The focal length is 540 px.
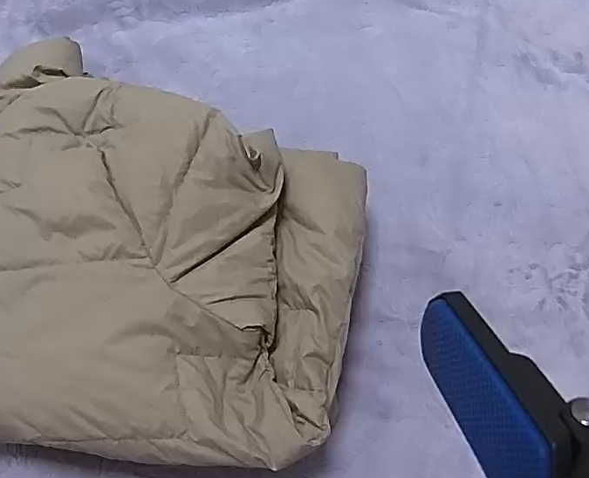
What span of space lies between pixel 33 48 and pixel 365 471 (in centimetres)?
46.9

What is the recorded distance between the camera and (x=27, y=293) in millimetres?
347

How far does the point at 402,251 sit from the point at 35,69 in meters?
0.365

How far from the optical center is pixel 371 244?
466mm

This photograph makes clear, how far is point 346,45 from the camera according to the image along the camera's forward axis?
56.1 cm

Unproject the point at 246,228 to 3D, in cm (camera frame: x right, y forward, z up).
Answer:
(-3.5, 39.0, 0.7)

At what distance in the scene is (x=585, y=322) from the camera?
1.370 feet

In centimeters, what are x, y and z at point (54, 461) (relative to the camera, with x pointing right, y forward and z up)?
(-18.2, 37.8, -18.8)

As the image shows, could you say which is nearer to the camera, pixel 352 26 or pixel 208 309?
pixel 208 309

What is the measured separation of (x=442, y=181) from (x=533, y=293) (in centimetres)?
13.3

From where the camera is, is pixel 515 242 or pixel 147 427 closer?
pixel 147 427

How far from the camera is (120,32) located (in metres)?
0.582

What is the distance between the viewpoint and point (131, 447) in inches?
12.29

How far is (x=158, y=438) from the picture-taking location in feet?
1.025

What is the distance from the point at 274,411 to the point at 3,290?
0.688 ft

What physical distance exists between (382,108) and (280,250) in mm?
210

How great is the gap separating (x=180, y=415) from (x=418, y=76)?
1.327 feet

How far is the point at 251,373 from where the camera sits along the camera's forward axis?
354 mm

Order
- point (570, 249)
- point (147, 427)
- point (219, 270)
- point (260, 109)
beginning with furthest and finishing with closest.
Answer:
point (260, 109), point (570, 249), point (219, 270), point (147, 427)

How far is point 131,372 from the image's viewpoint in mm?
321

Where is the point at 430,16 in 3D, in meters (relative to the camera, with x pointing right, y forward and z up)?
(0.165, 0.570, 0.247)

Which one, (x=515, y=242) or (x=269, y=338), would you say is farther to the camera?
(x=515, y=242)

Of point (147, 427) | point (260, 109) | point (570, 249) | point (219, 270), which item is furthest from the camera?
point (260, 109)
